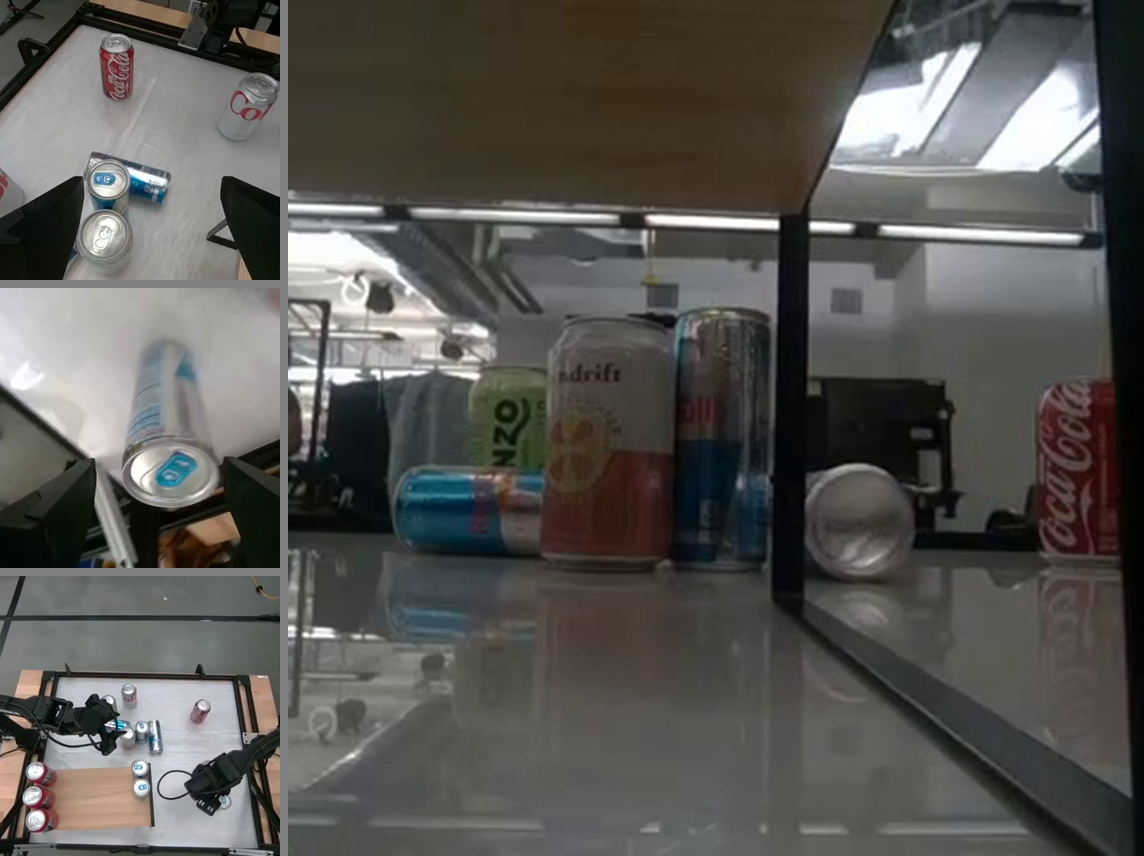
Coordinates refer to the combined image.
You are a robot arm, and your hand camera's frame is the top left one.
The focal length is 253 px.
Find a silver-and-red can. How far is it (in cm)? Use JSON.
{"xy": [249, 105], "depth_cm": 40.2}
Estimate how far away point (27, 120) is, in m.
0.506
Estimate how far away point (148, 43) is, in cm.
64.1
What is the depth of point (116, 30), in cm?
65.8
